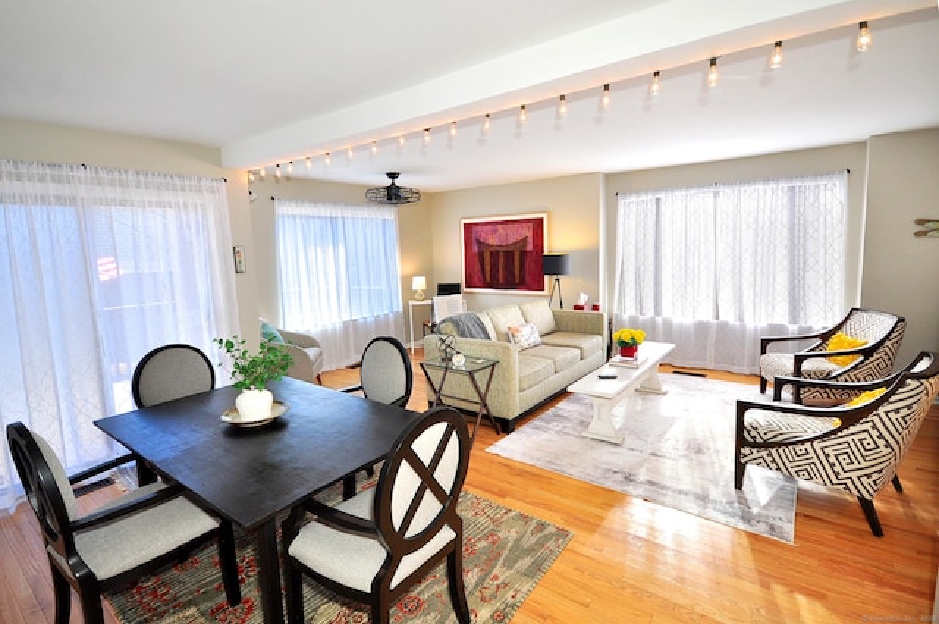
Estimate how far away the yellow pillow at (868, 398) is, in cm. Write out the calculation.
Endpoints: (846, 407), (886, 387)
Physical size: about 26.5 cm
Size in pixels = sqrt((886 - 846)^2 + (407 - 387)^2) = 45 px
Focal length: about 450 px
Distance from the camera = focal length * physical size / size in pixels = 450 * 26.5 / 45 = 265.0 cm
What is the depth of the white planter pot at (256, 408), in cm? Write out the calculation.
Endpoints: (234, 405), (273, 405)
Physical size: about 18.6 cm
Size in pixels = 273 - 234 = 39 px
Distance from the camera = focal length * physical size / size in pixels = 450 * 18.6 / 39 = 214.6 cm
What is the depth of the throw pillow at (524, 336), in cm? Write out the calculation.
Endpoints: (509, 340), (539, 331)
Physical size: about 32.9 cm
Size in pixels = sqrt((539 - 509)^2 + (340 - 331)^2) = 31 px
Distance from the camera = focal length * physical size / size in pixels = 450 * 32.9 / 31 = 477.6 cm
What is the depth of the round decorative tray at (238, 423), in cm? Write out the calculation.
Endpoints: (221, 421), (287, 410)
Physical size: about 32.8 cm
Size in pixels = sqrt((287 - 221)^2 + (421 - 410)^2) = 67 px
Distance from the camera = focal length * physical size / size in pixels = 450 * 32.8 / 67 = 220.3 cm
